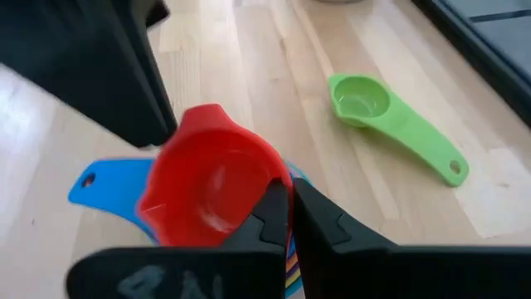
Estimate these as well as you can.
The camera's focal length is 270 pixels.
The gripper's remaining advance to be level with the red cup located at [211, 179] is 1.9 centimeters.
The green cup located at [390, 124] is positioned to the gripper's right.
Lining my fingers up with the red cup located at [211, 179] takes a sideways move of 3.5 centimeters left.
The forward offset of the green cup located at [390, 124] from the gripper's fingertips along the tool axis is 11.5 centimeters.
